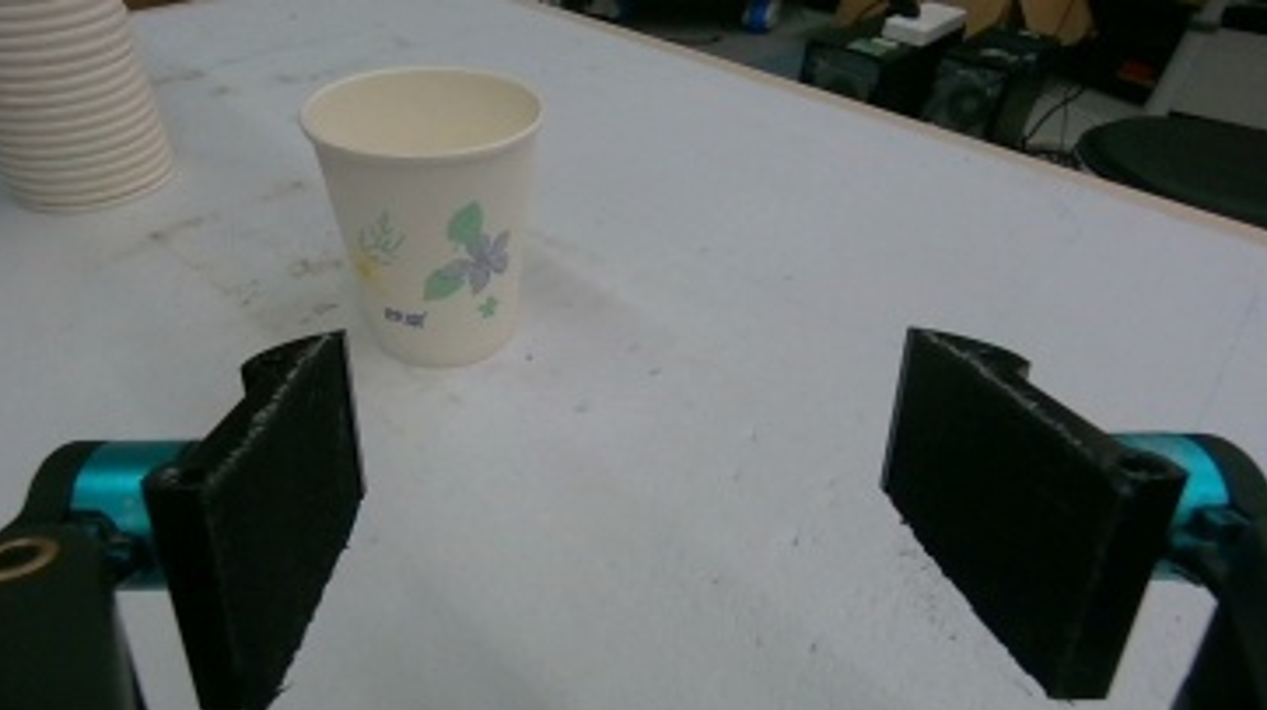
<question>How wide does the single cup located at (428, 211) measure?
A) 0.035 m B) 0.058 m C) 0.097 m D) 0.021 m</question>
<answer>B) 0.058 m</answer>
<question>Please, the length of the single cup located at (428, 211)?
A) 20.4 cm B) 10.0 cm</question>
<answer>B) 10.0 cm</answer>
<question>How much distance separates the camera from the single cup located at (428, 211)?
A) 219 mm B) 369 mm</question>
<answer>A) 219 mm</answer>
